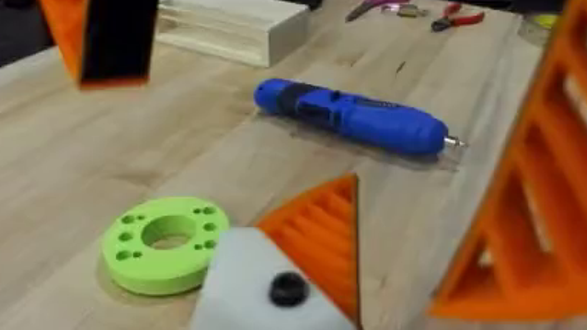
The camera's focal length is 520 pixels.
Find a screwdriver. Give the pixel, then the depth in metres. (350,122), 0.507 m
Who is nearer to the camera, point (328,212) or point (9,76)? point (328,212)
